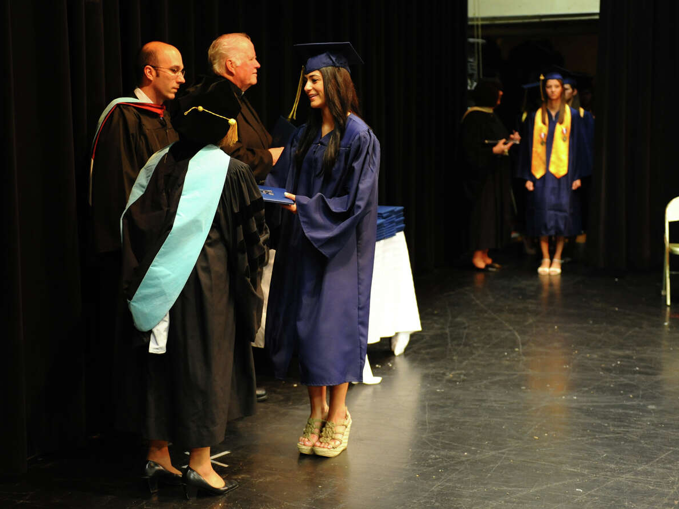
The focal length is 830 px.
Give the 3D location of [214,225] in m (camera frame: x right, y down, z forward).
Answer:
(-0.41, -0.10, 2.74)

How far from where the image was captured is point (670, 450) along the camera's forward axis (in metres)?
3.25

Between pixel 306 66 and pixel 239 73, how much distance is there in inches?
28.1

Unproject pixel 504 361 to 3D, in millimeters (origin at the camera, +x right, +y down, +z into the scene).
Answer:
(913, 591, 4603)

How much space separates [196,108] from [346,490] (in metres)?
1.41

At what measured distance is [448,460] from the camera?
3.18 metres

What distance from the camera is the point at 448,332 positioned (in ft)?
17.5

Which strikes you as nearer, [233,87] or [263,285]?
[233,87]

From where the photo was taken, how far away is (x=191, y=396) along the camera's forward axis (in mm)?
2699

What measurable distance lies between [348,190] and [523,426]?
1313 mm

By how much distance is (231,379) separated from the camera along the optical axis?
2.82m

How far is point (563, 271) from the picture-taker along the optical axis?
7643 millimetres

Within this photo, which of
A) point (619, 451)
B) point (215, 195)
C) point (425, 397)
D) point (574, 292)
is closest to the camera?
point (215, 195)

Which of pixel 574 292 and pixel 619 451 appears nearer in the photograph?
pixel 619 451

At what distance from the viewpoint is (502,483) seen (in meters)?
2.94

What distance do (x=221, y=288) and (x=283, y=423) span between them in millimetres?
1107

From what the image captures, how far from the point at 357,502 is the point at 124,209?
4.79ft

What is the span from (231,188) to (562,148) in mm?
5453

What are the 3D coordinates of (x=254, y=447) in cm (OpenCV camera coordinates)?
(-34, 78, 335)

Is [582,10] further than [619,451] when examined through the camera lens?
Yes

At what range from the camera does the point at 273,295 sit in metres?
3.26

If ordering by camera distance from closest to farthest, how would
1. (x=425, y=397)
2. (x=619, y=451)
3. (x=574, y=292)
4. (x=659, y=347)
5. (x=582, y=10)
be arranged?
1. (x=619, y=451)
2. (x=425, y=397)
3. (x=659, y=347)
4. (x=574, y=292)
5. (x=582, y=10)

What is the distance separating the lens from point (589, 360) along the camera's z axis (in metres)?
4.61
